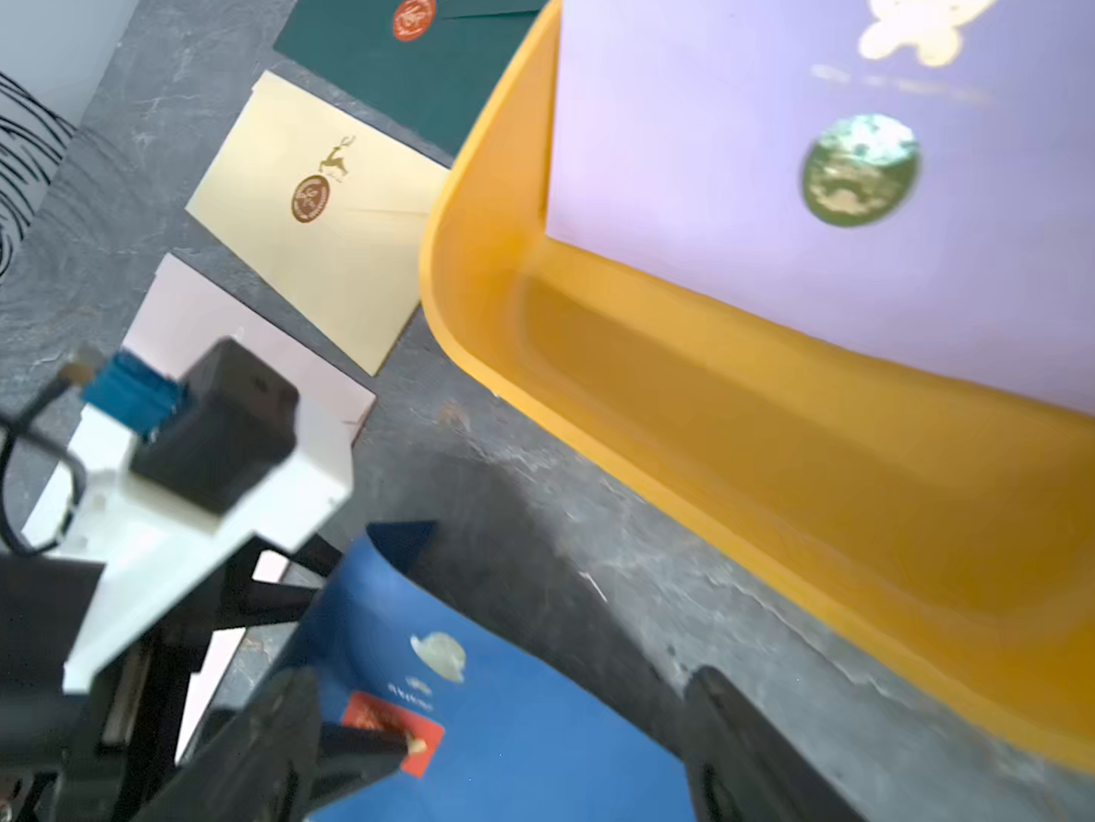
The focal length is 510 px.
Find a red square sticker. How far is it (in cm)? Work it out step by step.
Position in the image: (370, 713)
Opposite edges: (346, 707), (433, 753)
Size in pixels = sqrt((433 - 346)^2 + (753 - 707)^2) = 98 px
Physical size ≈ 3.7 cm
Distance from the camera = focal length * physical size / size in pixels = 510 * 3.7 / 98 = 19.3 cm
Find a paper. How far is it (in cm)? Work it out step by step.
Position in the image: (315, 195)
Opposite edges: (280, 293), (374, 129)
Size in pixels = sqrt((374 - 280)^2 + (293 - 129)^2) = 189 px
Physical size ≈ 10.9 cm
Distance from the camera = focal length * physical size / size in pixels = 510 * 10.9 / 189 = 29.4 cm
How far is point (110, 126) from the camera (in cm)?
43.5
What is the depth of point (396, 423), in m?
0.26
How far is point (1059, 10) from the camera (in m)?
0.12
